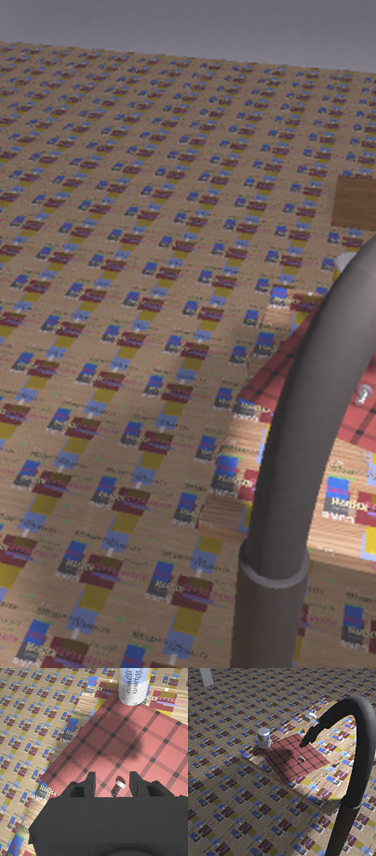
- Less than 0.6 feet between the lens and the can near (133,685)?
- No.
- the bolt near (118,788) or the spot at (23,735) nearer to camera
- The bolt near (118,788).
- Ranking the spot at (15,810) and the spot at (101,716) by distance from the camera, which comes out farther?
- The spot at (15,810).
